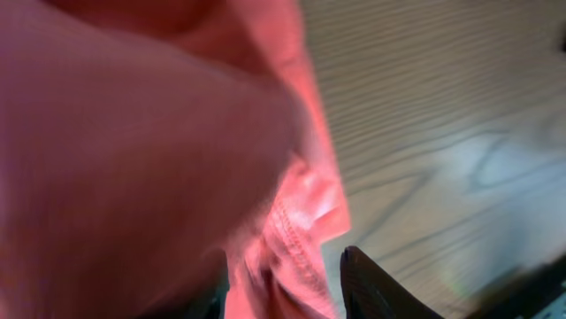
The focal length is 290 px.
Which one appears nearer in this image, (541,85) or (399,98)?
(399,98)

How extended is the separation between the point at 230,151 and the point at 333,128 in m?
0.068

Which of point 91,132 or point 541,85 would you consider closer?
point 91,132

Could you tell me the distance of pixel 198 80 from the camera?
152mm

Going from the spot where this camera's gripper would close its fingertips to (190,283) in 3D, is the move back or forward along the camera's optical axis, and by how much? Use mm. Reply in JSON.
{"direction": "back", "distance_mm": 27}

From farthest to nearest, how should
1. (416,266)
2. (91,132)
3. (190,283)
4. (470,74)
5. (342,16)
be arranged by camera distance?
(416,266), (470,74), (342,16), (91,132), (190,283)

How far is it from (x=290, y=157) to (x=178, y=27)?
0.093m

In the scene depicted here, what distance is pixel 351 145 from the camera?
0.196m

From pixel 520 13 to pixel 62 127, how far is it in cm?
32.8

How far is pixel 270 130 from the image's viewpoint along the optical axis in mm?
171

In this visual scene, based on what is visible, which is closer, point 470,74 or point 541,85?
point 470,74

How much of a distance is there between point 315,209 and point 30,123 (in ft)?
0.521

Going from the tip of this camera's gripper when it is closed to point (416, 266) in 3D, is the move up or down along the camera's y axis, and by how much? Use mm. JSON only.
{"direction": "down", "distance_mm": 62}

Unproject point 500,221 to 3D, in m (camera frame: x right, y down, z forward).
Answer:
(0.224, 0.064, 0.295)

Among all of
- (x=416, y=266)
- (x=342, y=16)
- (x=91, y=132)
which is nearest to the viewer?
(x=91, y=132)

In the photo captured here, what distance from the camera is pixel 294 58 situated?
6.44 inches

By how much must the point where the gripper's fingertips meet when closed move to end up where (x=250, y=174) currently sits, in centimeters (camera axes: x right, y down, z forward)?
(-2.0, -2.5, 7.8)

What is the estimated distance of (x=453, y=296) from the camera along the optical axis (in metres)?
0.293

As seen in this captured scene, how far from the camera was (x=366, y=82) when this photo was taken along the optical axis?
18.8 cm

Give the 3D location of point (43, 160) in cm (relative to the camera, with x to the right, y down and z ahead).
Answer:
(-11.6, 0.0, 13.6)

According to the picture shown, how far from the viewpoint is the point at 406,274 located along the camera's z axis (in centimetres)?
25.4

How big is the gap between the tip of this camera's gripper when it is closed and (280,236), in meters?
0.094

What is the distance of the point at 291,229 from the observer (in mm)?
189

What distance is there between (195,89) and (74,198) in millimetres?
83

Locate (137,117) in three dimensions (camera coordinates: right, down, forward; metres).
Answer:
(-0.076, -0.022, 0.147)

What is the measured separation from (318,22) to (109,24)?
10.7 cm

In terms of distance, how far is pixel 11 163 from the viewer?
131 mm
